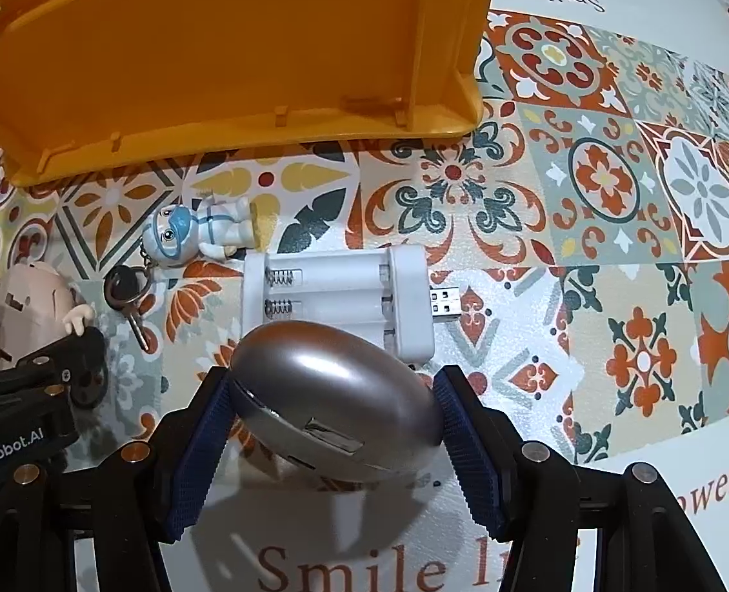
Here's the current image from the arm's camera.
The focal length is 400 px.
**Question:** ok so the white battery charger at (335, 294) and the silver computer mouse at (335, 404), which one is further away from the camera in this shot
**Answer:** The white battery charger.

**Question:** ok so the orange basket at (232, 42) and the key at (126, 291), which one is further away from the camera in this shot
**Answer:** The key.

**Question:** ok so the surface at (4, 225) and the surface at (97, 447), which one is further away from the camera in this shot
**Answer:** The surface at (4, 225).

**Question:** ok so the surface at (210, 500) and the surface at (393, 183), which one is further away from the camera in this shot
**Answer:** The surface at (393, 183).

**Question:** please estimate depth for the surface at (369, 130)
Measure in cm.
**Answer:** 17.4 cm.

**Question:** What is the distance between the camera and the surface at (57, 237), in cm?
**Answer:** 17.9 cm.

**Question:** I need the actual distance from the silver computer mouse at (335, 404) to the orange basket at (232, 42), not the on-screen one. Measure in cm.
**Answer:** 13.6 cm.

